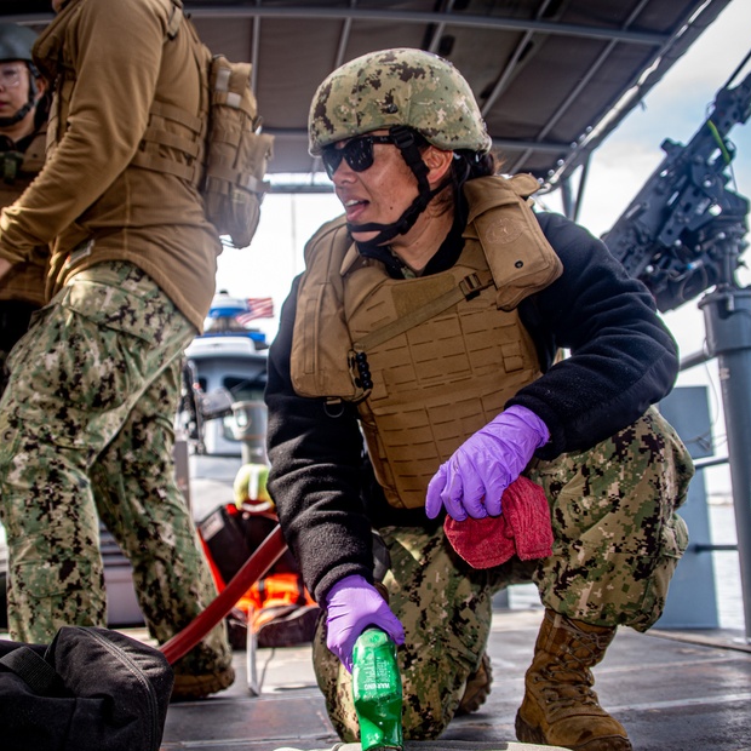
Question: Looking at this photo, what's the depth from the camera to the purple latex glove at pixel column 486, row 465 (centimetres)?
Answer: about 166.4 centimetres

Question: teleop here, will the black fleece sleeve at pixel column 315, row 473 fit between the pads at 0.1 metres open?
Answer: no

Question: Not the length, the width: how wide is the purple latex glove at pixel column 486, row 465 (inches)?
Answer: about 3.5 inches

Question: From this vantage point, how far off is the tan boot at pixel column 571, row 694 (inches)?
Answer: about 70.9 inches

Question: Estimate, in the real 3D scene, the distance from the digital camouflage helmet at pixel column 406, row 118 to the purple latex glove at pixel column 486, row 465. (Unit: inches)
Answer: about 27.0 inches

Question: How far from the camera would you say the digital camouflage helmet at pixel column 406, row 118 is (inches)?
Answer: about 79.0 inches

